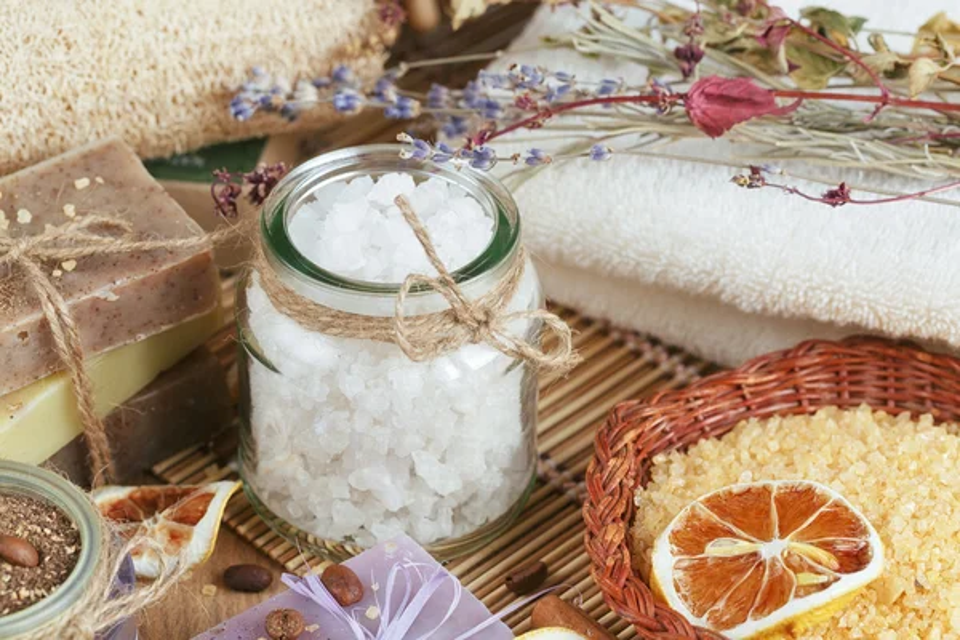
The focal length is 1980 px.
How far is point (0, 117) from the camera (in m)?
0.502
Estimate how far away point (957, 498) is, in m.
0.448
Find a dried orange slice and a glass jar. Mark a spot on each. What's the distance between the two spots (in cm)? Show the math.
Dried orange slice: pixel (168, 520), depth: about 46.1 cm
Glass jar: pixel (384, 402), depth: about 44.0 cm
Difference across the image: about 5.9 cm
Depth difference = 46.1 - 44.0 = 2.1 cm
Straight-line distance = sqrt(difference across the image^2 + depth difference^2) = sqrt(5.9^2 + 2.1^2) = 6.3 cm
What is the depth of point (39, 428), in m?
0.461
